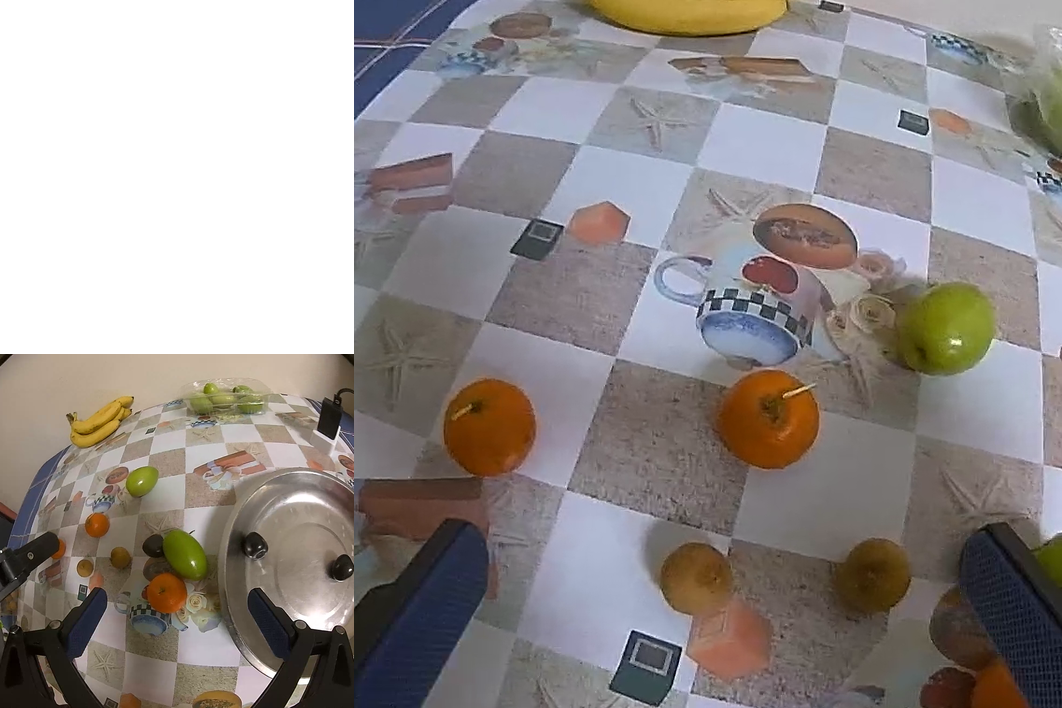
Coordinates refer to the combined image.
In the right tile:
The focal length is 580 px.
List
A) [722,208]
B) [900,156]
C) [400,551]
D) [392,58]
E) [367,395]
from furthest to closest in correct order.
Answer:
[392,58] > [900,156] > [722,208] > [367,395] > [400,551]

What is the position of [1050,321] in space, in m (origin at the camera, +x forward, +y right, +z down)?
(0.266, 0.181, -0.017)

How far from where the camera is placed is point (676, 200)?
0.291m

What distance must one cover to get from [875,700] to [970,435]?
0.396 feet

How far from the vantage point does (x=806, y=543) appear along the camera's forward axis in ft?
0.688

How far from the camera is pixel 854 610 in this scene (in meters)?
0.197

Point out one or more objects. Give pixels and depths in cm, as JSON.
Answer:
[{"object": "green apple", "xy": [946, 327], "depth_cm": 22.4}]

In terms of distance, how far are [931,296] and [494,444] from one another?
0.608 ft

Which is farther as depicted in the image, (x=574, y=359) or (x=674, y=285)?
(x=674, y=285)

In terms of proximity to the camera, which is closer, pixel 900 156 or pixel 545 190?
pixel 545 190

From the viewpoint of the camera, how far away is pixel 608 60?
1.168 feet

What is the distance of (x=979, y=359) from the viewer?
9.20 inches

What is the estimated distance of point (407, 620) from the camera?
0.075 m

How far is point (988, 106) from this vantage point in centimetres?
36.0

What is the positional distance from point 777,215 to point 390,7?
1.495 feet

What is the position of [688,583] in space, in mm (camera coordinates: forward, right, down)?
(181, -7, 77)

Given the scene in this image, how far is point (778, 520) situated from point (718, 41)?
13.30 inches

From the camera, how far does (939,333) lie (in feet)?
0.734
